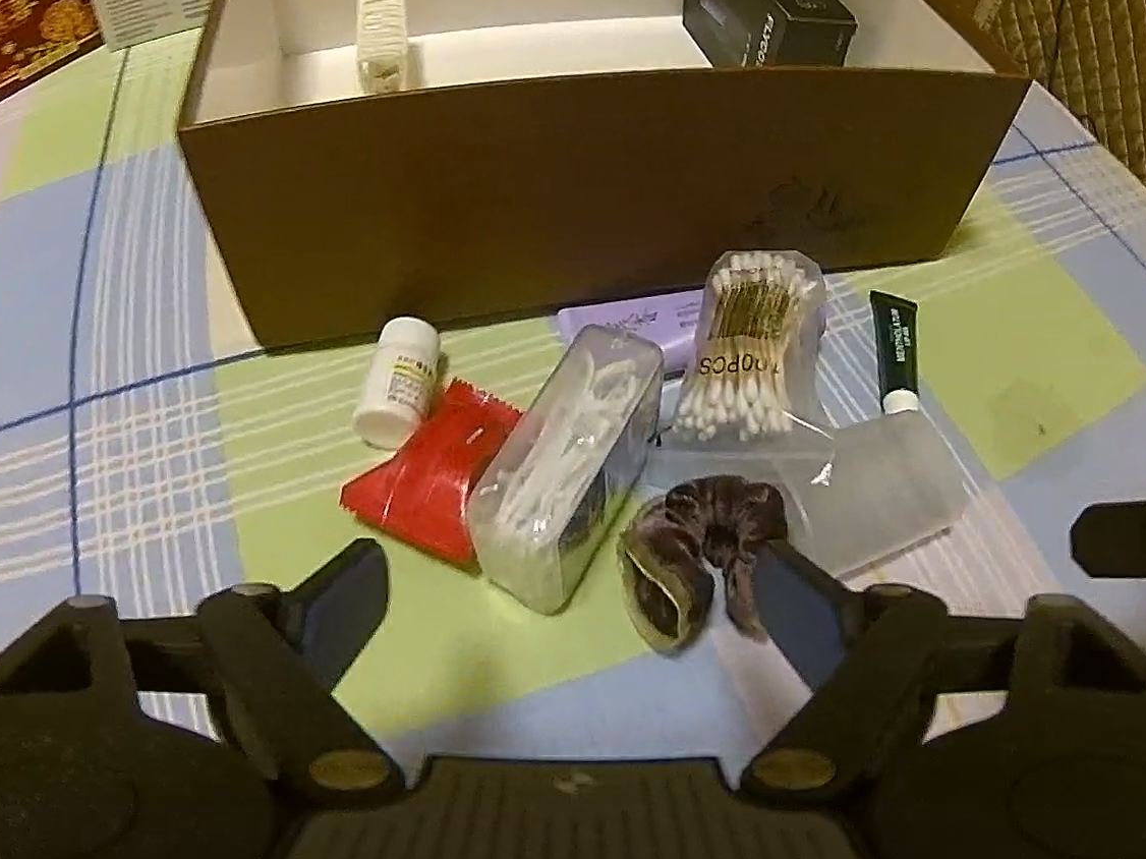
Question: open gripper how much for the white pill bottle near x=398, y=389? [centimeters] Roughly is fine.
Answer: 3 cm.

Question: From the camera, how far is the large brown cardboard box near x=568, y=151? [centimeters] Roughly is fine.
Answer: 26 cm.

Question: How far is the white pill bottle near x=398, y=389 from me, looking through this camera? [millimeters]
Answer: 275 mm.

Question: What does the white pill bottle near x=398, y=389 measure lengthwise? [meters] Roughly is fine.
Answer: 0.05 m.

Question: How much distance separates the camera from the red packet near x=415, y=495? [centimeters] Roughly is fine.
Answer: 25 cm.

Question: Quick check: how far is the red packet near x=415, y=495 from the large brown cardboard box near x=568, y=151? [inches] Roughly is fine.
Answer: 5 in.

